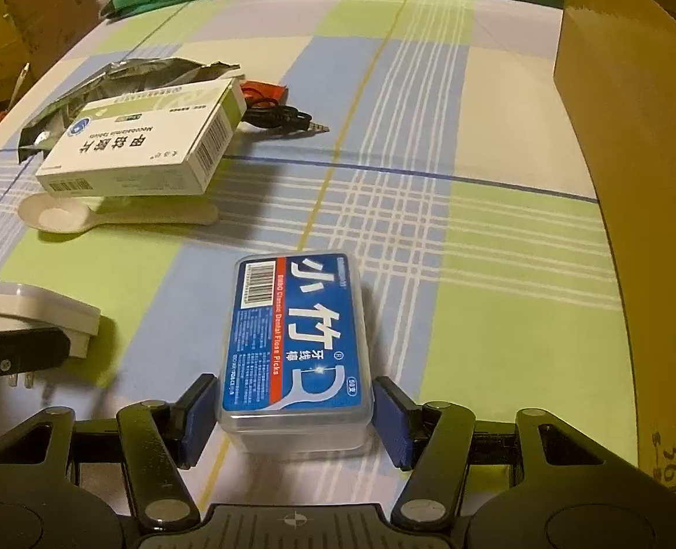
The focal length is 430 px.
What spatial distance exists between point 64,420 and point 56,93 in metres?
0.465

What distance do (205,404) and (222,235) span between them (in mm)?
139

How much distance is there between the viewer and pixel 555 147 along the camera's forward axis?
25.8 cm

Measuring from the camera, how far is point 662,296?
0.483 feet

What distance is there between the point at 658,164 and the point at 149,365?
0.258 metres

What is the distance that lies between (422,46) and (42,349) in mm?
358

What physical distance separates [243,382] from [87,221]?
0.204 meters

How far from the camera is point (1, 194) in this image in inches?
11.71

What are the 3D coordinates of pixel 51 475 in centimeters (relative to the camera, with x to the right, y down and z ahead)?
(-4.9, 3.6, 5.8)

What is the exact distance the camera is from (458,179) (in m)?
0.248

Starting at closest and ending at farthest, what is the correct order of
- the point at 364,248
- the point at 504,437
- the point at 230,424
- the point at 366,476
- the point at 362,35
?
the point at 504,437 → the point at 230,424 → the point at 366,476 → the point at 364,248 → the point at 362,35

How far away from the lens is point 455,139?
0.877ft

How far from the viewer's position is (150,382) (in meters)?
0.194

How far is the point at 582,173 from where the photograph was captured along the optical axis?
0.243 m

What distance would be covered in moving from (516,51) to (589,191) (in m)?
0.171

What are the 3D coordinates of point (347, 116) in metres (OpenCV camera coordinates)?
(0.008, -0.109, 0.289)

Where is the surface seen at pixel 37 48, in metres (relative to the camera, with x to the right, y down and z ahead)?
(-0.756, -0.596, 0.815)

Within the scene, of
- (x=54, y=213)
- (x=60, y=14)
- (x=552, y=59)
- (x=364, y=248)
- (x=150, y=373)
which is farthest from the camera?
(x=60, y=14)

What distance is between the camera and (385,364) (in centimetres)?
19.0

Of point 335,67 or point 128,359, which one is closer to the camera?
point 128,359

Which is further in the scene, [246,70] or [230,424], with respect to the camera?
[246,70]

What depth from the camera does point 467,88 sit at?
298 millimetres

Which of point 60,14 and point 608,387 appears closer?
point 608,387
